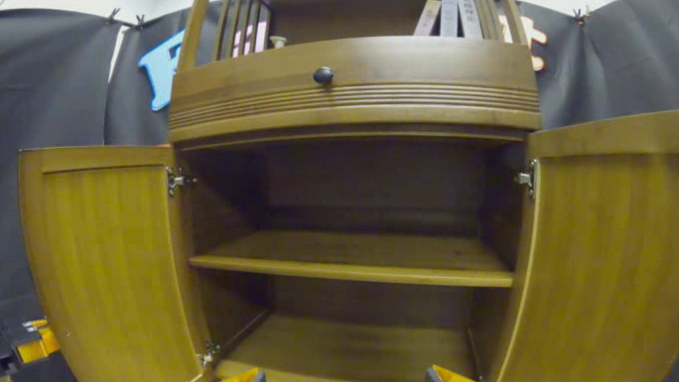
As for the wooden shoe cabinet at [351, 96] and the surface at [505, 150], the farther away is the surface at [505, 150].
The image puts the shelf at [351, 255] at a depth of 51.4 centimeters.
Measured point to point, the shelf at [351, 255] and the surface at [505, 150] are 33.4 centimeters apart.
